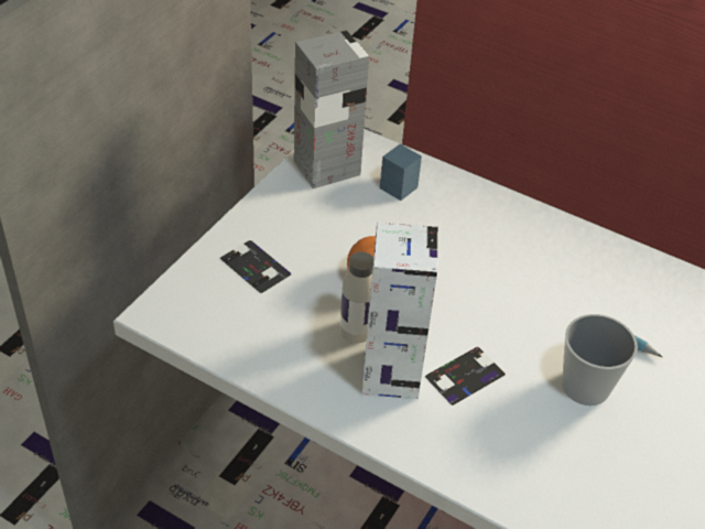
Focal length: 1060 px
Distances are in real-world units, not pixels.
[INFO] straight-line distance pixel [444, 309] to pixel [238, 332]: 26 cm.
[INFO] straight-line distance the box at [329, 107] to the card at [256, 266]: 23 cm.
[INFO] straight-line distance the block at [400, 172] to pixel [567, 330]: 36 cm.
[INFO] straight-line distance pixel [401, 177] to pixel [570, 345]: 36 cm.
